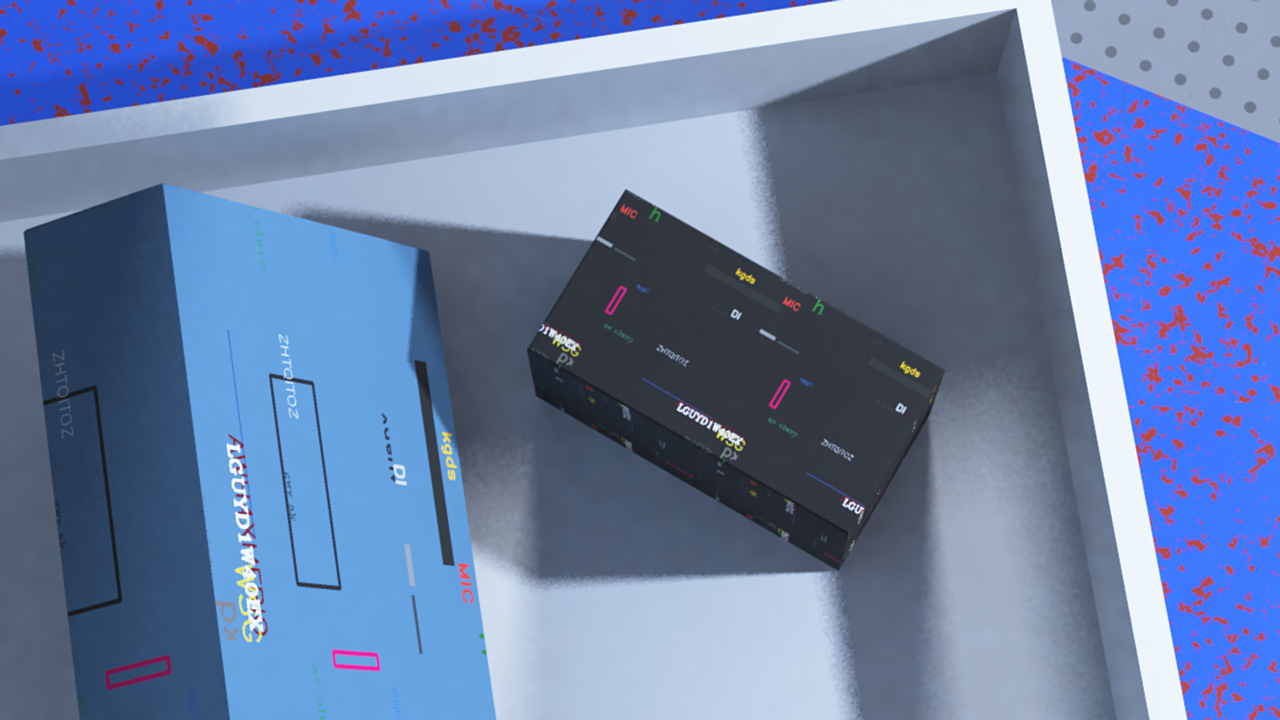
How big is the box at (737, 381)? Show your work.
Real size ≈ 12.5 cm
Endpoints: (567, 283), (895, 472)
Size in the image = √((895 - 567)² + (472 - 283)²) = 379 px
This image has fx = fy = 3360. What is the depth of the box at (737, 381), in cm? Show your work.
Distance from the camera = focal length · real size / size in the image = 3360 · 12.5 / 379 = 110.8 cm
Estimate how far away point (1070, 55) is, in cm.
202.3
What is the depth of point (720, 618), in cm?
116.3
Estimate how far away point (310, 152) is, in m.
1.174
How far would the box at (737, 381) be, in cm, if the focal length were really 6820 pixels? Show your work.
Distance from the camera = focal length · real size / size in the image = 6820 · 12.5 / 379 = 224.9 cm
